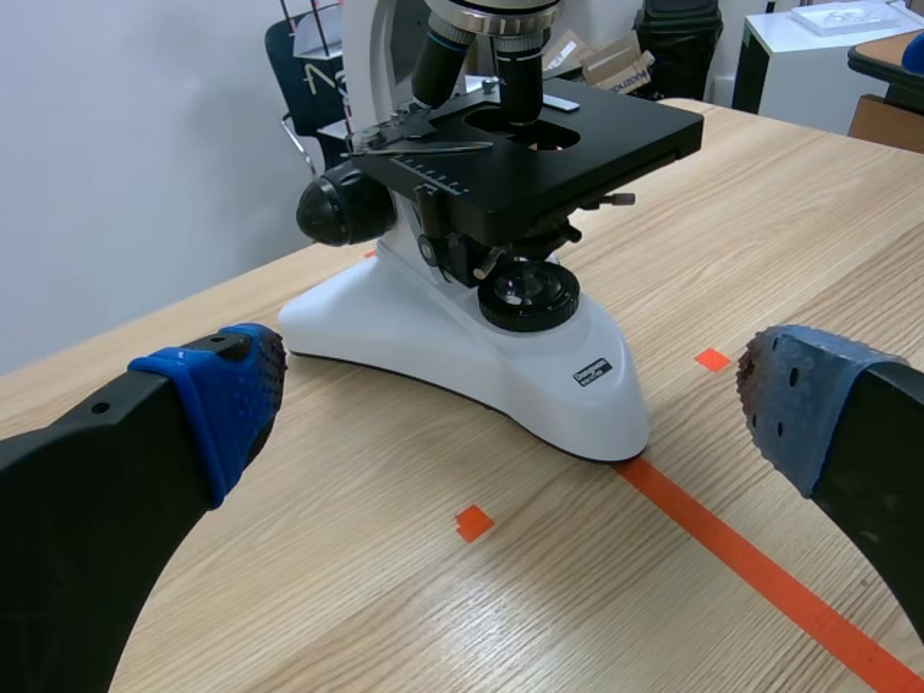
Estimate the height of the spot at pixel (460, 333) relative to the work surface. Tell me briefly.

It's 5.9 centimetres up.

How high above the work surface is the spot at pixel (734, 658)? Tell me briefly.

It's 0.0 centimetres up.

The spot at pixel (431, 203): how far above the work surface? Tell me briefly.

It's 17.8 centimetres up.

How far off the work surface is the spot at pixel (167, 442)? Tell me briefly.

Its height is 23.4 centimetres.

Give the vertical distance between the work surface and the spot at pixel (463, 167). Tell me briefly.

Its height is 18.4 centimetres.

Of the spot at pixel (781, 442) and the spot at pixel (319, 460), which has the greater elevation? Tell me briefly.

The spot at pixel (781, 442) is higher.

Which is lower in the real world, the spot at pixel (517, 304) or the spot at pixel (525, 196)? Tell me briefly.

The spot at pixel (517, 304) is lower.

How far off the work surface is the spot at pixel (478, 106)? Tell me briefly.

Its height is 18.4 centimetres.

